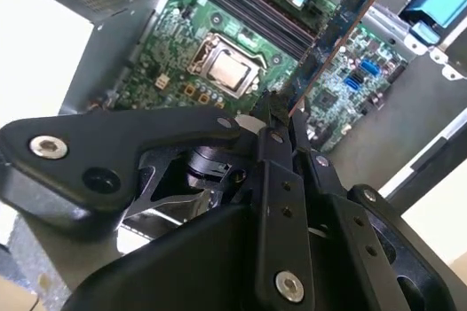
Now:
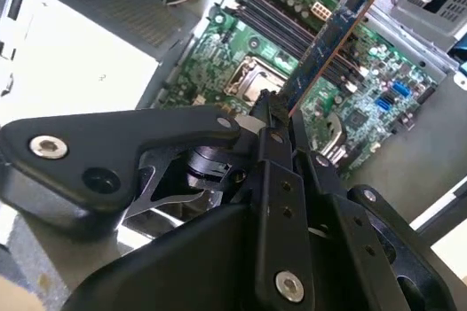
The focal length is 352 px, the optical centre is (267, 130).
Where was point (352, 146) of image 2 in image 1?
[322, 128]
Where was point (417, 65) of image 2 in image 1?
[386, 42]
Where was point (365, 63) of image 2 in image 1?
hidden
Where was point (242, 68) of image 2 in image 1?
[205, 45]
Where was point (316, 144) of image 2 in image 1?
hidden
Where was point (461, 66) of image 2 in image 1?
[411, 28]
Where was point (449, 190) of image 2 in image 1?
[406, 164]
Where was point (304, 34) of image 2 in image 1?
[266, 8]
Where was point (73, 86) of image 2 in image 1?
[6, 51]
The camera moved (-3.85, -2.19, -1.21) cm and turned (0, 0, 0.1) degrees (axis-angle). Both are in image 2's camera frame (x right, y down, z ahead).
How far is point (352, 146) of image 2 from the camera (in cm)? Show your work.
Match in image 1: (322, 128)
Lens distortion: small
With the camera's turn undone = (322, 128) rotated by (0, 0, -0.1) degrees = (322, 128)
Shift in x = 322 - 352 = -30 px
Pixels from centre = 322 - 267 = 55 px
Depth = (focal length × move right - pixels from centre × move ahead) / shift = (352 × (-3.85) - 55 × (-1.21)) / (-30) = (-1355.2 - (-66.55)) / (-30) = -1288.65 / (-30) = 43.0 cm
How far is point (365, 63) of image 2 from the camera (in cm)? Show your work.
Match in image 1: hidden, so can't triangulate
Depth ≈ 37.8 cm
